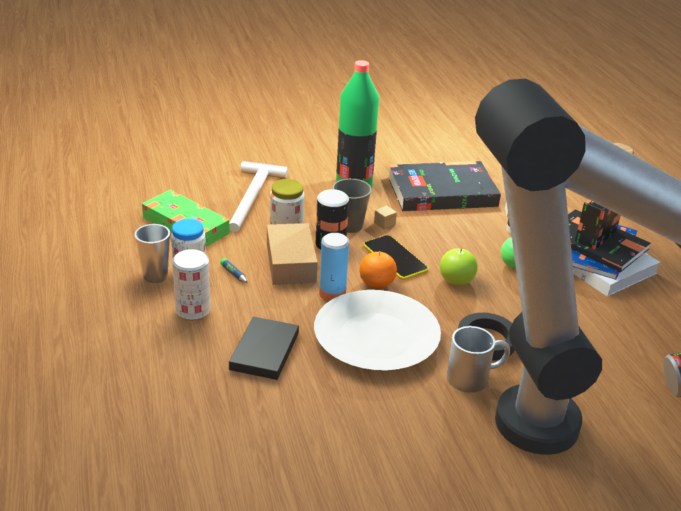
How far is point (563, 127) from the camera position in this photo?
1127 millimetres

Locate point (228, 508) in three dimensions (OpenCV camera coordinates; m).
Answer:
(-0.168, 0.377, 1.350)

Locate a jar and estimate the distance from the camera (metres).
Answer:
(286, 202), 1.931 metres

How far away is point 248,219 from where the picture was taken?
79.38 inches

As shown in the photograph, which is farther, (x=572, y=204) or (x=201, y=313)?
(x=572, y=204)

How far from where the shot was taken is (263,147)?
2303 millimetres

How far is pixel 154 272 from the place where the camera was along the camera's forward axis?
1.786m

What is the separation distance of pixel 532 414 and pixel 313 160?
3.300 feet

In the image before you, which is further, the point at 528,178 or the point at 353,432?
the point at 353,432

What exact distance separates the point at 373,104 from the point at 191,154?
515mm

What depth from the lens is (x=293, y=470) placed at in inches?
55.84

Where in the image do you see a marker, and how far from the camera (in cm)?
(233, 270), 182.9 cm

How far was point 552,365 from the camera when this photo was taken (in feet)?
4.485

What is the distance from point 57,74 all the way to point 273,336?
1363 mm

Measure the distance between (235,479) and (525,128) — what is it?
69.5cm

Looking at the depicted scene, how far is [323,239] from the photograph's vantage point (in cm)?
172.1

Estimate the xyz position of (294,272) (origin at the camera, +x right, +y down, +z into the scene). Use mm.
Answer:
(-91, 35, 1809)

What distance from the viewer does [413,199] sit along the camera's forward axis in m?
2.064

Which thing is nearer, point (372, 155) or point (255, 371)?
point (255, 371)
